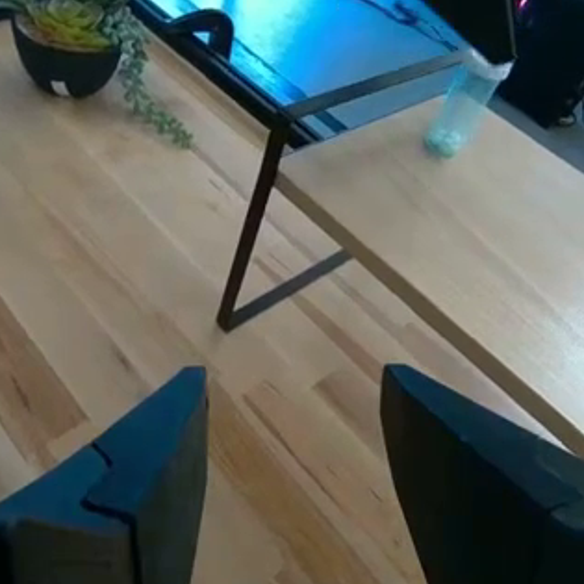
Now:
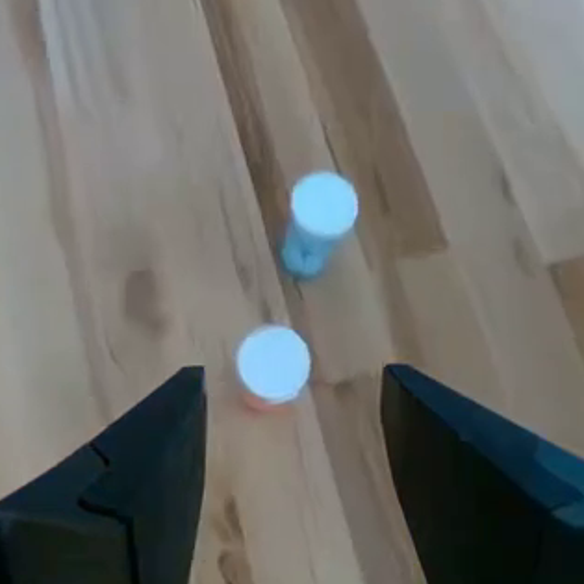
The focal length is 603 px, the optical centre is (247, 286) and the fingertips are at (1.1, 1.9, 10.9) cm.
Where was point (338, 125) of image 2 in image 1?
out of view
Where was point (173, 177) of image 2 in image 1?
out of view
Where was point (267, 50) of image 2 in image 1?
out of view
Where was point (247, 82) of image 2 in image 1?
out of view
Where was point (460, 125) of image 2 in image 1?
[77, 326]
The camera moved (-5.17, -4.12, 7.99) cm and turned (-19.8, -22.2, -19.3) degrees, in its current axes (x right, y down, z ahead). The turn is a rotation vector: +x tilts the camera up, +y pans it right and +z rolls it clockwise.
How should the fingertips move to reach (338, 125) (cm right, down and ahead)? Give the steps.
Match in image 1: out of view, so can't triangulate
Estimated depth ≈ 32.1 cm
Right of the camera = (x − centre x) × depth / focal length = (338 − 247) × 32.1 / 603 = 4.8 cm
Down from the camera = (y − centre y) × depth / focal length = (125 − 286) × 32.1 / 603 = -8.6 cm
From the fingertips = (right, down, depth) − fingertips = (4.8, -8.6, 32.1) − (1.1, 1.9, 10.9) = (3.7, -10.5, 21.2) cm
If I closed now, would that point be between the fingertips? no
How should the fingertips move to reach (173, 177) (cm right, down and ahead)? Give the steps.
Match in image 1: out of view, so can't triangulate
Estimated depth ≈ 30.6 cm
Right of the camera = (x − centre x) × depth / focal length = (173 − 247) × 30.6 / 603 = -3.8 cm
Down from the camera = (y − centre y) × depth / focal length = (177 − 286) × 30.6 / 603 = -5.5 cm
From the fingertips = (right, down, depth) − fingertips = (-3.8, -5.5, 30.6) − (1.1, 1.9, 10.9) = (-4.9, -7.4, 19.7) cm
If I closed now, would that point be between the fingertips? no
